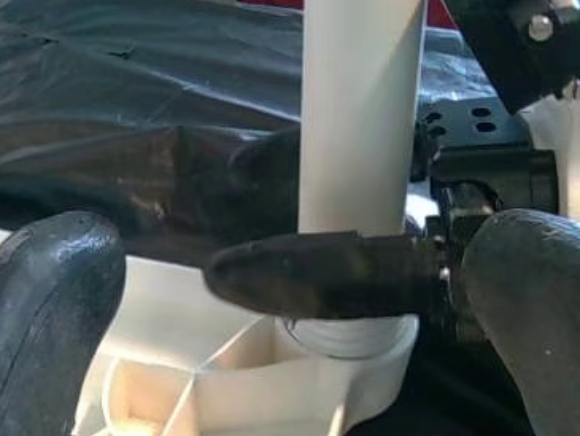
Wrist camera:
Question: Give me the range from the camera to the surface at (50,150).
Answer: The surface at (50,150) is at a depth of 33.0 centimeters.

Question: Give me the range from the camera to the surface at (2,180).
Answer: The surface at (2,180) is at a depth of 30.8 centimeters.

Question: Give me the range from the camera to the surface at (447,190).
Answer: The surface at (447,190) is at a depth of 18.4 centimeters.

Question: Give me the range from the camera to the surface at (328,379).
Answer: The surface at (328,379) is at a depth of 20.7 centimeters.

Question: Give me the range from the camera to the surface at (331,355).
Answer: The surface at (331,355) is at a depth of 20.6 centimeters.

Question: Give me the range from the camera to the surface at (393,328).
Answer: The surface at (393,328) is at a depth of 20.6 centimeters.

